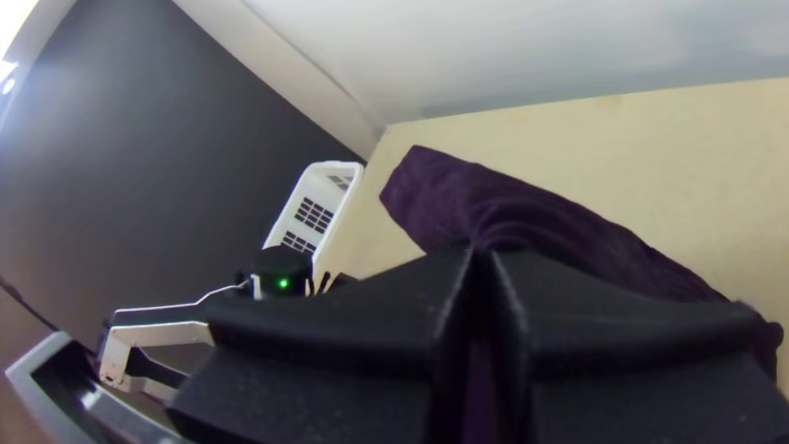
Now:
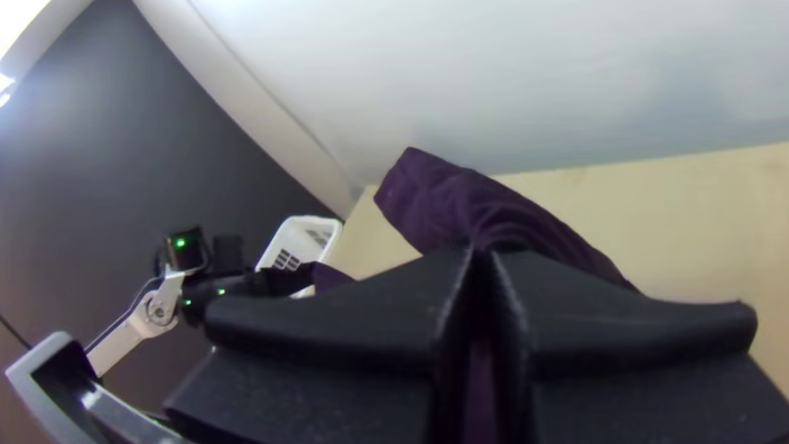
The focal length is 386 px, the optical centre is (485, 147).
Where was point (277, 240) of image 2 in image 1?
[299, 189]
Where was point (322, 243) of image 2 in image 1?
[344, 188]
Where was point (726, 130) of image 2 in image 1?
[769, 62]
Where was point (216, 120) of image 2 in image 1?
[234, 73]
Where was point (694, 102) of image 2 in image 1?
[734, 29]
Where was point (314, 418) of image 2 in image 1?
on the gripper
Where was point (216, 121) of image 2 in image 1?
[234, 74]
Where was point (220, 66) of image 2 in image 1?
[232, 18]
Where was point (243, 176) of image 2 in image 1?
[265, 127]
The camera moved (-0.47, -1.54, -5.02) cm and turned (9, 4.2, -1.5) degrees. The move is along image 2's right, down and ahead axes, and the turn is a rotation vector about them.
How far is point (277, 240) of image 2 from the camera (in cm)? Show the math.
Match in image 1: (299, 189)
Lens distortion: too large to triangulate
Depth by eye ~ 110.1 cm
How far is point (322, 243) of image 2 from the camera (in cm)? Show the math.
Match in image 1: (344, 188)
Lens distortion: too large to triangulate
Depth by eye ~ 111.9 cm
